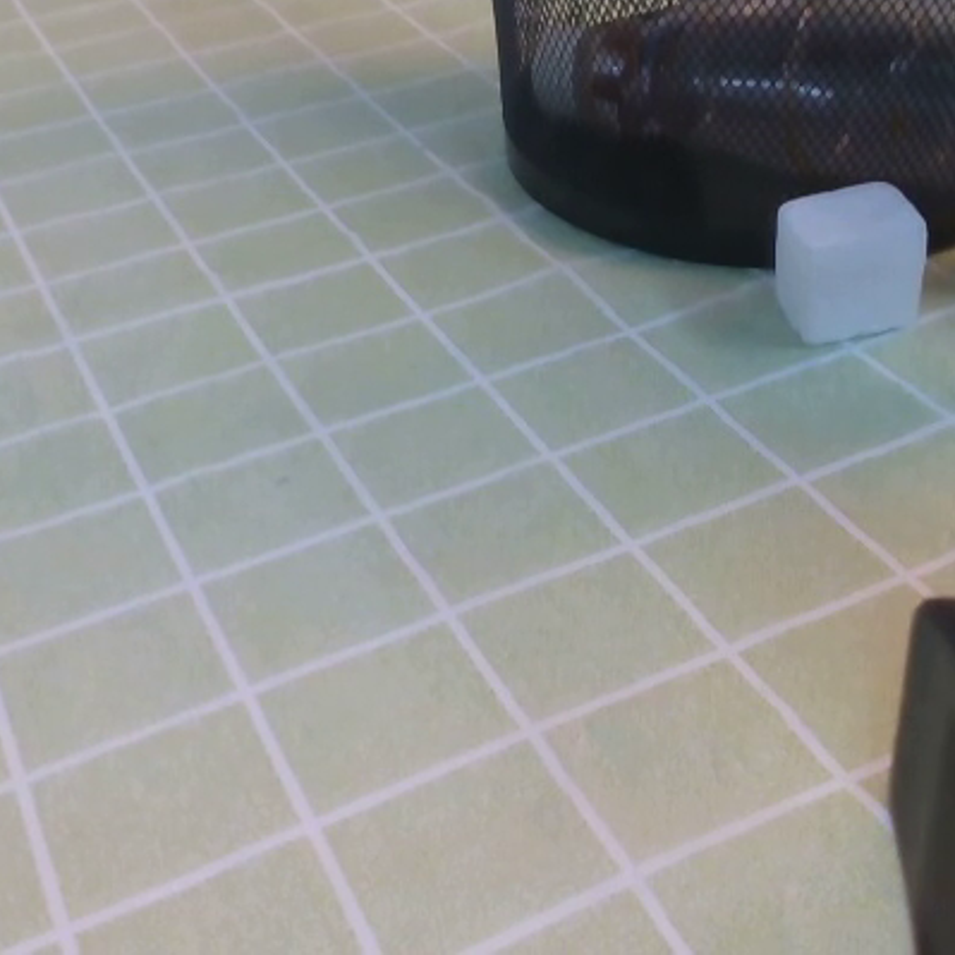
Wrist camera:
I'm about to grab the cube near (850, 247). How wide is it?
Approximately 3.9cm.
Depth to the cube near (850, 247), please.
About 37.7cm from the camera.
